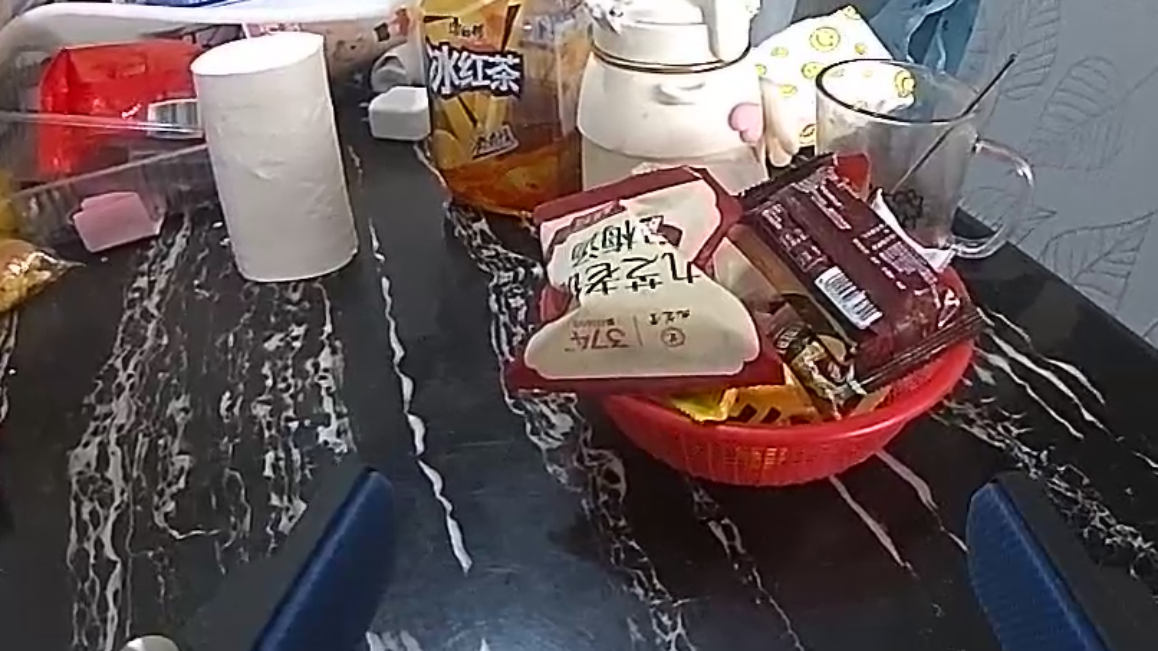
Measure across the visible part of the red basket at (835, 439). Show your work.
Actual size ~ 11.5 cm
Edges: (638, 449), (941, 403)
Size in pixels = sqrt((941 - 638)**2 + (449 - 403)**2) = 306 px
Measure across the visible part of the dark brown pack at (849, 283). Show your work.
Actual size ~ 9.4 cm
Edges: (783, 175), (905, 376)
Size in pixels = sqrt((905 - 783)**2 + (376 - 175)**2) = 235 px
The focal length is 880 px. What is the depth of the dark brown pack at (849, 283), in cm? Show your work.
Depth = focal length * actual size / size in pixels = 880 * 9.4 / 235 = 35.2 cm
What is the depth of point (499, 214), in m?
0.540
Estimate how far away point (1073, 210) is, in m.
0.694
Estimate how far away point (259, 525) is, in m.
0.319
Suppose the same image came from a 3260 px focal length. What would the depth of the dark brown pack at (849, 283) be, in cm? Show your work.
Depth = focal length * actual size / size in pixels = 3260 * 9.4 / 235 = 130.4 cm
